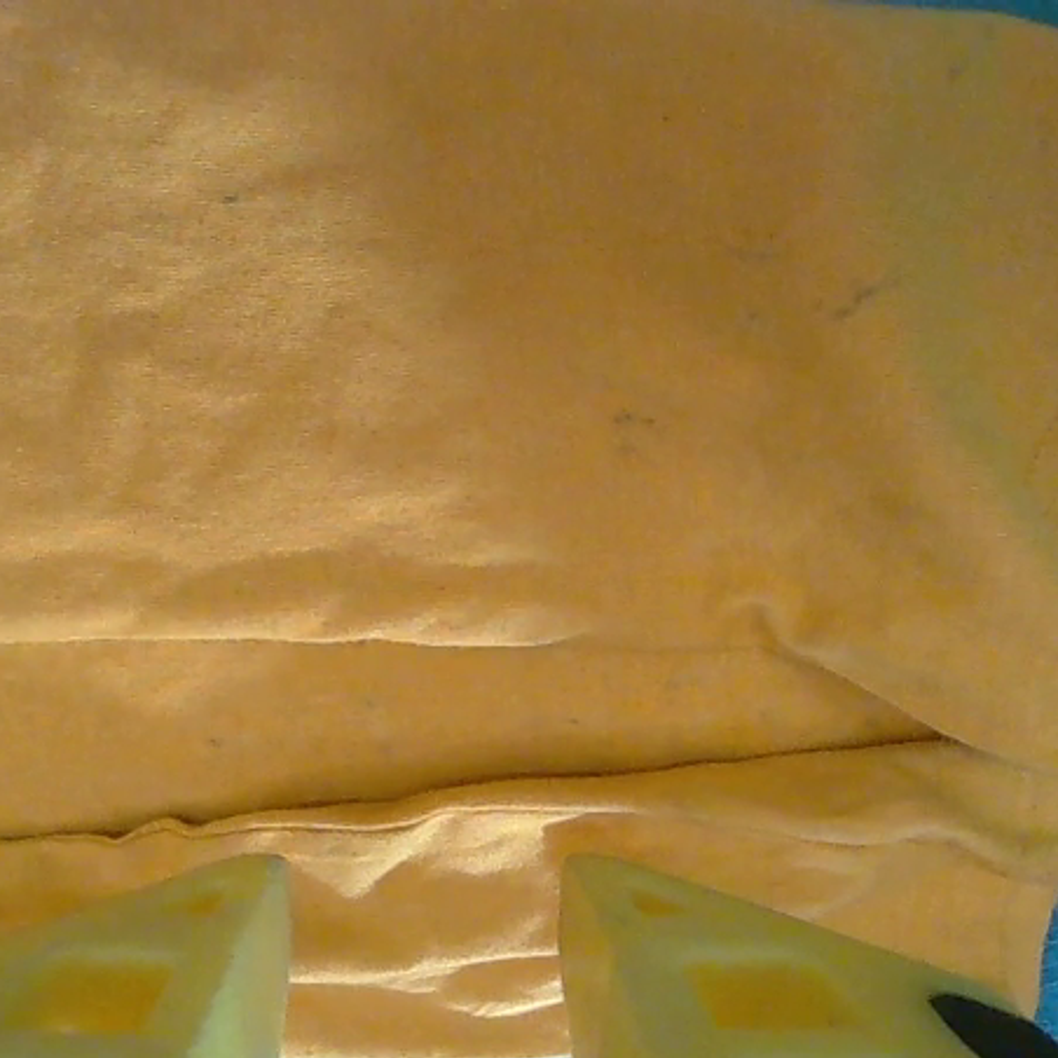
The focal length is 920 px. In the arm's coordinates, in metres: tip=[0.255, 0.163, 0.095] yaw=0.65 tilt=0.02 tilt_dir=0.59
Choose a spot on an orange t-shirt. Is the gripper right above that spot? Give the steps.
Orange t-shirt: pixel (371, 352)
Going straight down, the gripper lands at: (419, 552)
Offset right in the image ≈ -0.008 m
Offset up in the image ≈ 0.037 m
Image right, in the arm's axes = (cos(yaw), sin(yaw)) = (cos(0.65), sin(0.65)) = (0.796, 0.605)
Image up, in the arm's axes = (-sin(yaw), cos(yaw)) = (-0.605, 0.796)
Move = offset right × image right + offset up × image up = -0.008 × (0.796, 0.605) + 0.037 × (-0.605, 0.796) = (-0.029, 0.025) m
Goal = tip + move = (0.255, 0.163) + (-0.029, 0.025) = (0.226, 0.188) m
Distance to move = √((-0.029)² + 0.025²) = 0.038 m
Lined up (within 0.02 m)? 0.038 ≥ 0.02, so no
